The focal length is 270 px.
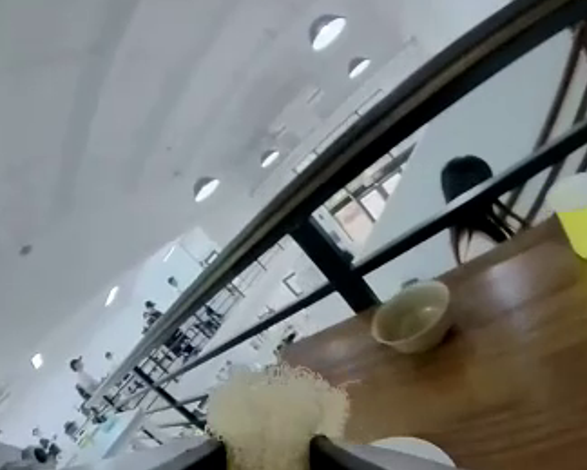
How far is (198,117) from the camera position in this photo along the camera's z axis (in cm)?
464.2

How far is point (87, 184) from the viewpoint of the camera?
11.794 feet

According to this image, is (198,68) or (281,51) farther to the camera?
(281,51)

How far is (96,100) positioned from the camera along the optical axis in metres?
2.88

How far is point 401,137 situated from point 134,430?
178.6 cm

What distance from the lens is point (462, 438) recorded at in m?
0.19

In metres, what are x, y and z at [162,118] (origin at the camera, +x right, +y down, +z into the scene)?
(-1.985, -1.900, 4.041)

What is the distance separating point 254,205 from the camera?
639.7 cm

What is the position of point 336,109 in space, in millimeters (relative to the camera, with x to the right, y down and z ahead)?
(926, -2715, 5961)

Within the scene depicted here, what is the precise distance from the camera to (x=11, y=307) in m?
2.88

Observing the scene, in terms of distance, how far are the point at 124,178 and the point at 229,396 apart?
5.08 m

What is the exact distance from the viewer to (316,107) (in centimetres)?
597.9

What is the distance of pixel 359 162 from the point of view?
0.51 metres

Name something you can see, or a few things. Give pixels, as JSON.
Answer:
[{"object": "sponge", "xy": [274, 412]}, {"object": "plate", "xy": [417, 452]}]

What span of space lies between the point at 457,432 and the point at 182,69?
182.32 inches

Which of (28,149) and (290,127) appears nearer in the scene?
(28,149)

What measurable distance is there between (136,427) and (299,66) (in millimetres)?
6103

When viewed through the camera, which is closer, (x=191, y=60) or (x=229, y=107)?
(x=191, y=60)
